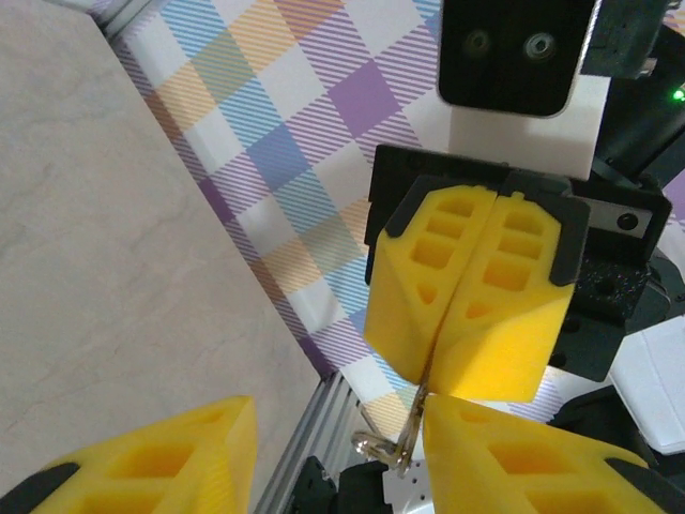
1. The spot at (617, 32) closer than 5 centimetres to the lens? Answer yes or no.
no
